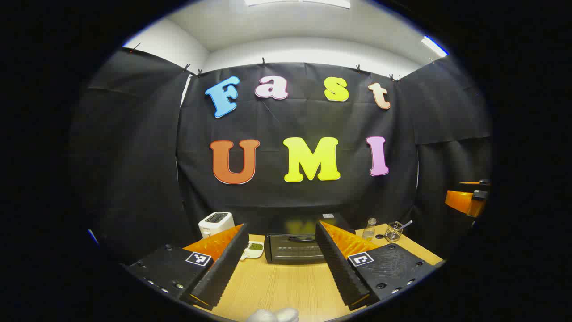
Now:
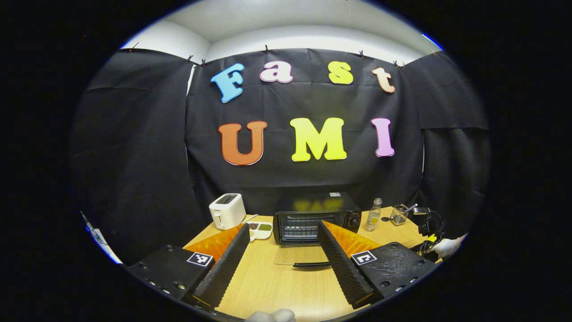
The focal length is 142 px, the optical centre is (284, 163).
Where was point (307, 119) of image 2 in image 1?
[301, 138]
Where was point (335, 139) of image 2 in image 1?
[329, 159]
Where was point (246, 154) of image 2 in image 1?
[238, 173]
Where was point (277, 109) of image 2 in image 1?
[270, 127]
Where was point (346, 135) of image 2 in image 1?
[340, 155]
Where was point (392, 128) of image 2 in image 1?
[387, 146]
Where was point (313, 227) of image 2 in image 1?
[306, 247]
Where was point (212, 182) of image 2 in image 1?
[203, 200]
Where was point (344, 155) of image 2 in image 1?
[337, 176]
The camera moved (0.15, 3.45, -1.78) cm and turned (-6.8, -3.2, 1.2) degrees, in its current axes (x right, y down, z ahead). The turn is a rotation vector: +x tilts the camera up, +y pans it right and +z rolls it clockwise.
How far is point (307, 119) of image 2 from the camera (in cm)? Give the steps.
Same point in image 1: (301, 138)
Lens distortion: too large to triangulate
Depth by eye ≈ 81.7 cm
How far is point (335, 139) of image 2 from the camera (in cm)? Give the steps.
Same point in image 1: (329, 159)
Lens distortion: small
With the camera's turn undone = (329, 159) rotated by (6.8, 3.2, -1.2) degrees = (338, 141)
Parallax in x = 338 - 335 = 3 px, too small to triangulate
Depth by eye ≈ 82.0 cm
